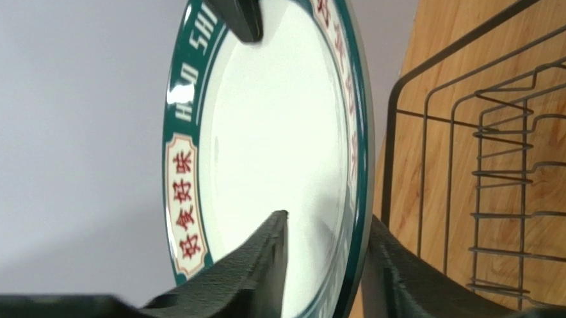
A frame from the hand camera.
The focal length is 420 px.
**From the middle of the image, which direction, left or right, should a sideways sweep go so that it meets the dish rack @ [504, 109] on its way to the border?**
right

**With col = 1 - int(2 * x / width), which index would the dish rack @ [504, 109] get, column 0 or column 1?**
column 0

